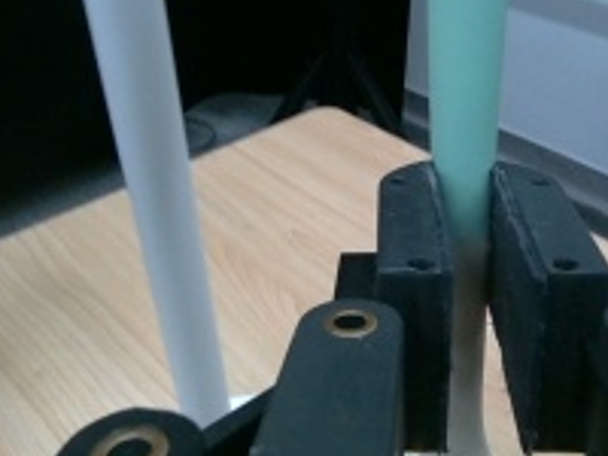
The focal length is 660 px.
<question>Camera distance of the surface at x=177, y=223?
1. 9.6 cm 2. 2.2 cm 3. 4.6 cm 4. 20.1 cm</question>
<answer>4</answer>
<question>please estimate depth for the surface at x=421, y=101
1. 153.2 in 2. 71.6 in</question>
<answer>2</answer>
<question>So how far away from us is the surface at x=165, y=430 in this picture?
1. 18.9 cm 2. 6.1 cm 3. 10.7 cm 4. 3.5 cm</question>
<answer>2</answer>
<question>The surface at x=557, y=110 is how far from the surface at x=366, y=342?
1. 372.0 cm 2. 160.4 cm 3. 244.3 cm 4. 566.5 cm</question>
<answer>2</answer>
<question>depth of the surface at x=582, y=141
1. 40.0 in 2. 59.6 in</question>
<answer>2</answer>
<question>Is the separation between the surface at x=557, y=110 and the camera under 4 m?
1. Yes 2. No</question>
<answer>1</answer>
